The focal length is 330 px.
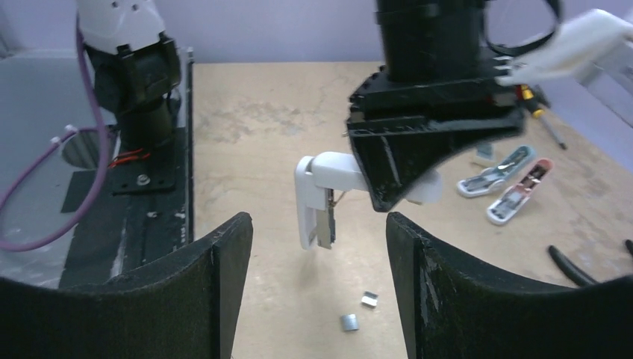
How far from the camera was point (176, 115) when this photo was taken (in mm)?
485

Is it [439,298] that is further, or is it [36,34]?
[36,34]

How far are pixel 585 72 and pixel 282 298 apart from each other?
0.945 ft

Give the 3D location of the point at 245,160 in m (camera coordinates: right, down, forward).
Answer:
(-0.107, -0.034, 0.453)

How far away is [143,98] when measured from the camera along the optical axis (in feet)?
1.16

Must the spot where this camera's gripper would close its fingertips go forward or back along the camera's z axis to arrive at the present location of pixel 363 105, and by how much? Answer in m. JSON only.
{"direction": "forward", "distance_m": 0.047}

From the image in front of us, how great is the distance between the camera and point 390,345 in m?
0.30

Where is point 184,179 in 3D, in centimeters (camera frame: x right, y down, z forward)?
(-17.5, -0.6, 41.0)

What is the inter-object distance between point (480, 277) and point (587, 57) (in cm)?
14.0

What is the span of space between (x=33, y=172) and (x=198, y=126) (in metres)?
0.20

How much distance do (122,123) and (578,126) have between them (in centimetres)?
79.7

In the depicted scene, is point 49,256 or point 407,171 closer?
point 407,171

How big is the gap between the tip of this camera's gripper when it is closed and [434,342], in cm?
7.6

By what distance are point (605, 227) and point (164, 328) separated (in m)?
0.57

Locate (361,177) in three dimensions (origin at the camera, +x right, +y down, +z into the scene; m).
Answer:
(0.031, -0.006, 0.259)

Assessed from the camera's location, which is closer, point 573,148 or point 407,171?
point 407,171

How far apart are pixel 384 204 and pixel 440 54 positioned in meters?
0.12

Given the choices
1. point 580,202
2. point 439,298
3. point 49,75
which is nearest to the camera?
point 439,298

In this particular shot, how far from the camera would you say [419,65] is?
0.18m

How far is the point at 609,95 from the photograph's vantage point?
15.0cm

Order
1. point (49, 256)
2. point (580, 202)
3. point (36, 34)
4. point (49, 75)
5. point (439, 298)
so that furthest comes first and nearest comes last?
point (36, 34) → point (49, 75) → point (580, 202) → point (49, 256) → point (439, 298)

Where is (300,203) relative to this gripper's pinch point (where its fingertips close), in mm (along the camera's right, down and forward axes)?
(-19, 2, 149)

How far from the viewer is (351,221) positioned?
1.315 ft

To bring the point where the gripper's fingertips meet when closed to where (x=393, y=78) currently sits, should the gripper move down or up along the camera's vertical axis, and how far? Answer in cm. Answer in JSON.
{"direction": "up", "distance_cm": 7.9}

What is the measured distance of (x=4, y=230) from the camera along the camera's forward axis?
328 millimetres

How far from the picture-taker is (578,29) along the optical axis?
14.9cm

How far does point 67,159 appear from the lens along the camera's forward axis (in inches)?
15.86
